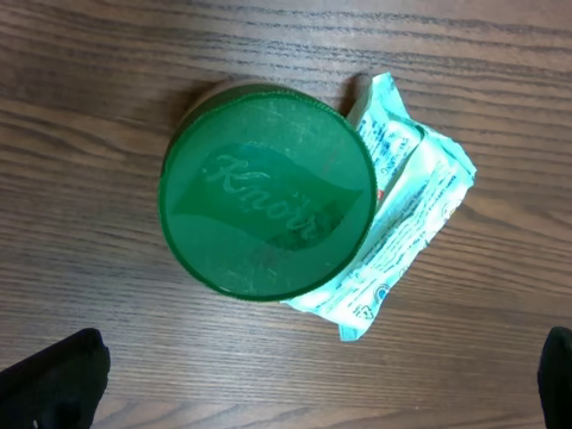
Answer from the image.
Input: How far is the green-lidded jar at pixel (x=269, y=188) away from the spot at (x=10, y=267) in inches? A rough figure will do.
Output: 6
Input: How far is the teal packet at pixel (x=403, y=204) away from the spot at (x=62, y=250) in inches? A rough figure will do.
Output: 7
Input: How far is the spot at (x=505, y=249) away from the spot at (x=155, y=348) in inches? A rough figure will do.
Output: 9
Input: How far is the spot at (x=73, y=216) away from the spot at (x=109, y=61) in inches? A rough figure will do.
Output: 3
Input: I want to know how far the green-lidded jar at pixel (x=269, y=188) is from the camera. Answer in inches. A rough figure will do.
Output: 4
Input: Is the spot at (x=505, y=249) further away from the camera than the teal packet at pixel (x=403, y=204)? Write 1 for yes and 0 for no.
Output: 1
Input: So is the spot at (x=10, y=267) further from the camera than 10 in, would you say? Write 1 for yes and 0 for no.
Output: 0
Input: Where along the depth axis is the spot at (x=84, y=192), counting from the camera in inches? A rough figure will do.
Output: 7
